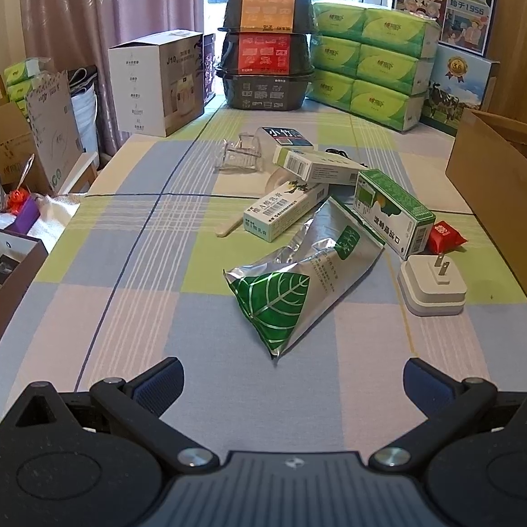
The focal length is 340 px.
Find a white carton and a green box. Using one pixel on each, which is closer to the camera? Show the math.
White carton: at (277, 210), depth ≈ 37.5 cm
Green box: at (404, 73), depth ≈ 54.0 cm
Comparison: 37.5 < 54.0
Closer: white carton
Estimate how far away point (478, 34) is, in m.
0.501
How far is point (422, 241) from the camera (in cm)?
35.9
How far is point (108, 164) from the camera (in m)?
0.481
